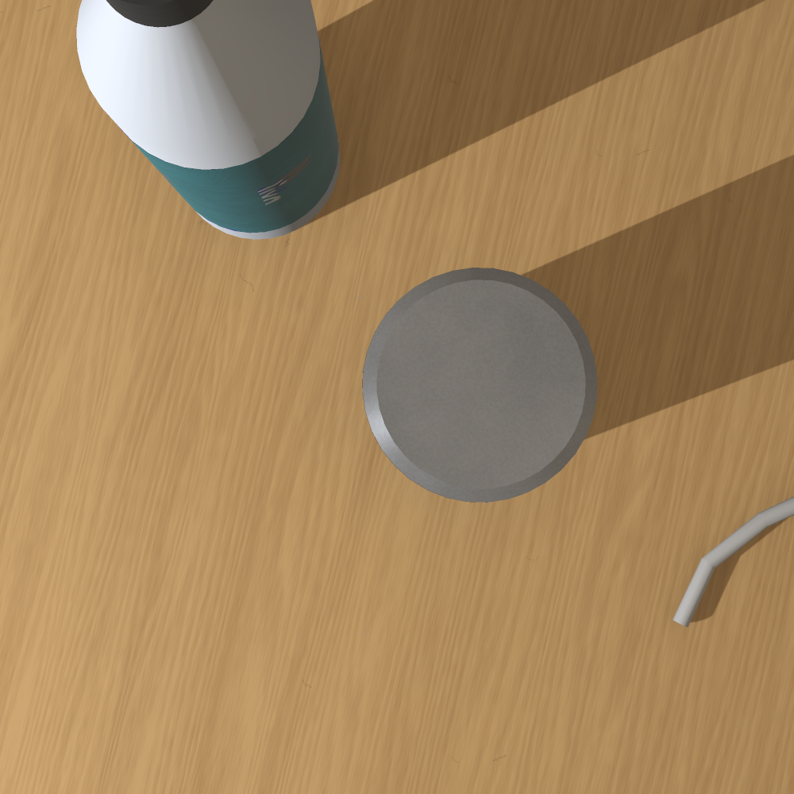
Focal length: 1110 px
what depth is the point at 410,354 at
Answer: It's roughly 0.308 m from the lens.
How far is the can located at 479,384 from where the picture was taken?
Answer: Roughly 0.308 m.
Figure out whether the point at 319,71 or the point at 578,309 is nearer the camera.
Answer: Pretty sure it's the point at 319,71.
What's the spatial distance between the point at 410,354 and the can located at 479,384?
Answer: Approximately 0.021 m.
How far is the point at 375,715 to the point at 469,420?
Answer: About 0.168 m, straight-line.
